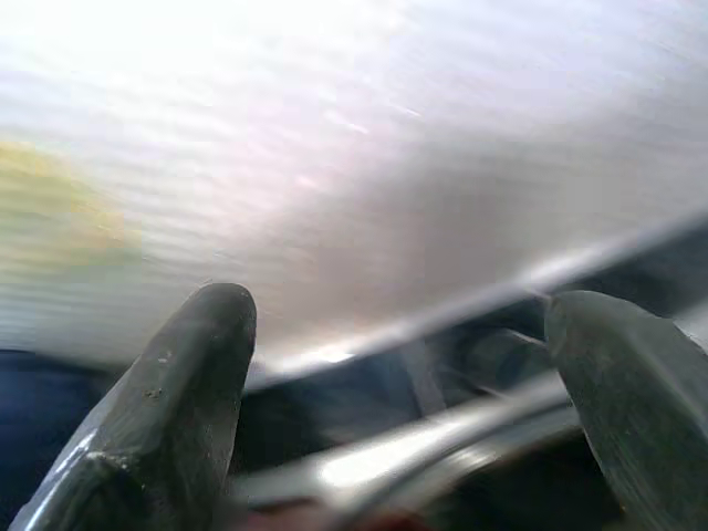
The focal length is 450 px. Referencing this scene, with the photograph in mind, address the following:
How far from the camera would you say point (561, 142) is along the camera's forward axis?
0.536 ft

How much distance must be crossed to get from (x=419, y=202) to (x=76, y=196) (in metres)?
0.12

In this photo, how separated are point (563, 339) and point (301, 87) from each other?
9.4 centimetres

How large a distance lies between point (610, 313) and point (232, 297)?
0.07m

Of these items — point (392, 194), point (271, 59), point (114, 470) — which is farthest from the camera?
point (392, 194)

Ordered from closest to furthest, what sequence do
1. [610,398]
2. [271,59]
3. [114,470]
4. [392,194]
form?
[114,470] < [610,398] < [271,59] < [392,194]

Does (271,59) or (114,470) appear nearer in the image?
(114,470)

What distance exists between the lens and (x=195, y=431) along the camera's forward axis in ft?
0.21

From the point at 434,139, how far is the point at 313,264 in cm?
7.3

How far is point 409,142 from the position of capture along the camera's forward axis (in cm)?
14.8

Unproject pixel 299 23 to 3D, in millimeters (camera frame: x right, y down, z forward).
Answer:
(-15, -61, 114)

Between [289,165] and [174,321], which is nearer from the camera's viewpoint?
[174,321]

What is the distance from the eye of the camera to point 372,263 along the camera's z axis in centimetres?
19.9

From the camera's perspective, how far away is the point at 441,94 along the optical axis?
137mm

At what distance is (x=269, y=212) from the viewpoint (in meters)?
0.16

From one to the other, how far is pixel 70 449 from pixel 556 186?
181mm

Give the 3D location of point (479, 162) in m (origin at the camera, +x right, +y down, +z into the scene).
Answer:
(0.044, -0.037, 0.162)

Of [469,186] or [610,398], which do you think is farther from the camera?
[469,186]

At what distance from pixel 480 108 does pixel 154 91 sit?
9.7 centimetres

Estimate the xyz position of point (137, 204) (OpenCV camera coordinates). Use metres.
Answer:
(-0.072, -0.020, 0.148)

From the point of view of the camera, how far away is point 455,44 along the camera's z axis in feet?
0.41

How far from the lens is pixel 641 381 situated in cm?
6.8

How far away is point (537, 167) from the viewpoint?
171 mm
